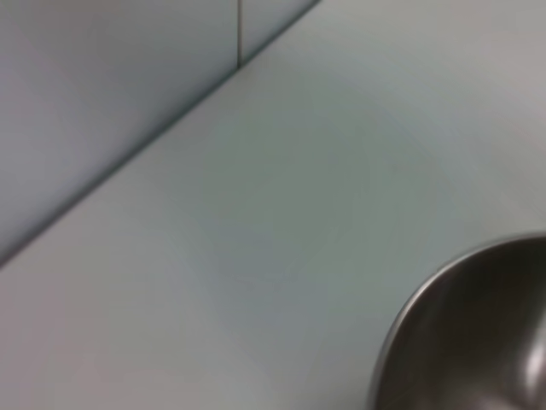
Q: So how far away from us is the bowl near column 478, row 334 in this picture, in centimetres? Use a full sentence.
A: The distance between the lens and the bowl near column 478, row 334 is 25.8 centimetres.
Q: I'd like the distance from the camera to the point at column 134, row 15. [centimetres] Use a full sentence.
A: Relative to the camera, the point at column 134, row 15 sits at a depth of 34.1 centimetres.
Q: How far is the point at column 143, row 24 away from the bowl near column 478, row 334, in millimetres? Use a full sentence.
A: A straight line from the point at column 143, row 24 to the bowl near column 478, row 334 would be 280 millimetres long.
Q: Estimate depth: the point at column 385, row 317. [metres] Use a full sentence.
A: The camera is separated from the point at column 385, row 317 by 0.311 metres.
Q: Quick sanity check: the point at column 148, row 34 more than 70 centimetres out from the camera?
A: No.
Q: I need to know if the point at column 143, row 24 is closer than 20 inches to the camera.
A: Yes.
